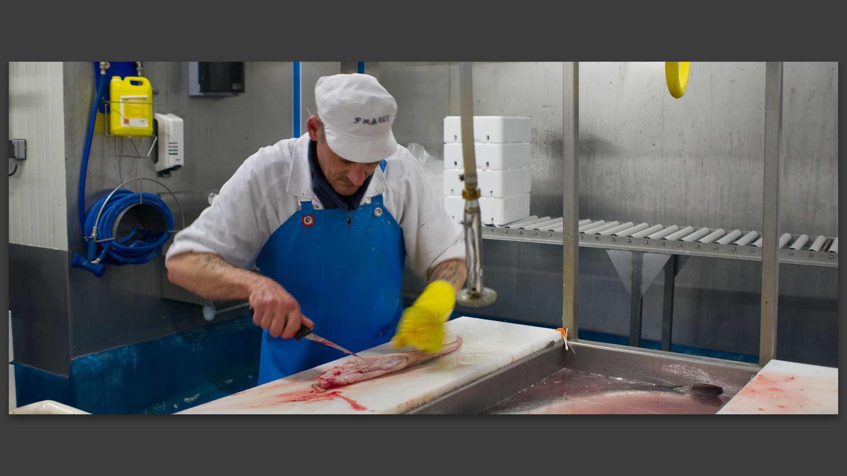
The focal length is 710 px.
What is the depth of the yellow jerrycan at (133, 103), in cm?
344.9
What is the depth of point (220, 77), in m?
3.90
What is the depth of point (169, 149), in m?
3.79
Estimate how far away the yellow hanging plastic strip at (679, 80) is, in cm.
217.2
